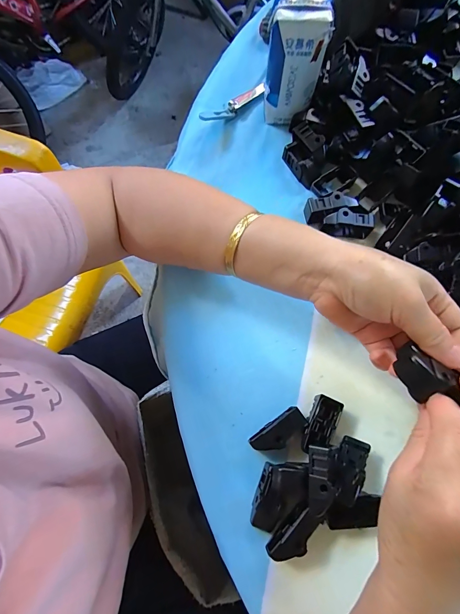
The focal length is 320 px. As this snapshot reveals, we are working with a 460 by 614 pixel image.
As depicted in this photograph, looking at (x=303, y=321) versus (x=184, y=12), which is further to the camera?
(x=184, y=12)

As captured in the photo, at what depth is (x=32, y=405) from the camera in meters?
0.205

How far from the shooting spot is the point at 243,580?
23.4 centimetres

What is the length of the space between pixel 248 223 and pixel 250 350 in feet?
0.377

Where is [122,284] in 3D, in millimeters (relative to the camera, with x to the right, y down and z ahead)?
(-400, -79, 1181)

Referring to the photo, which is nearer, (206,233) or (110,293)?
(206,233)

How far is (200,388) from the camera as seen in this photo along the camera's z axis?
28.5cm

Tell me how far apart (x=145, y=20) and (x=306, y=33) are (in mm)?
1466

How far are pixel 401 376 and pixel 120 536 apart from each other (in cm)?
29.4

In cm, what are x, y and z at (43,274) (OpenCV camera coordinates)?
(-13.3, -2.3, 22.6)

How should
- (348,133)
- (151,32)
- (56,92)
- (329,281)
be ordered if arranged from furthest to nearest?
(56,92)
(151,32)
(348,133)
(329,281)

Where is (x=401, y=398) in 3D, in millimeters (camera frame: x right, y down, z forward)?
(152, 82, 278)

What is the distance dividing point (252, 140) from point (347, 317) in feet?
0.802

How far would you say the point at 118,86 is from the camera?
1.270 meters

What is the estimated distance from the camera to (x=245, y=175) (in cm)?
35.1

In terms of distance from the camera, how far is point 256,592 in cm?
23.3

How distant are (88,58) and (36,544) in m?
2.010

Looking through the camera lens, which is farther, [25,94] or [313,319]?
[25,94]

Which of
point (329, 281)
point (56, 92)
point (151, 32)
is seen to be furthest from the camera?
point (56, 92)

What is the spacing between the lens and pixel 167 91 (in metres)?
1.591

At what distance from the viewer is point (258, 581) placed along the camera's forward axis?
0.771ft

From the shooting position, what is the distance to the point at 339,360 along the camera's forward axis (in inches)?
11.53

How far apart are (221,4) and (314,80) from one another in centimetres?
125.8
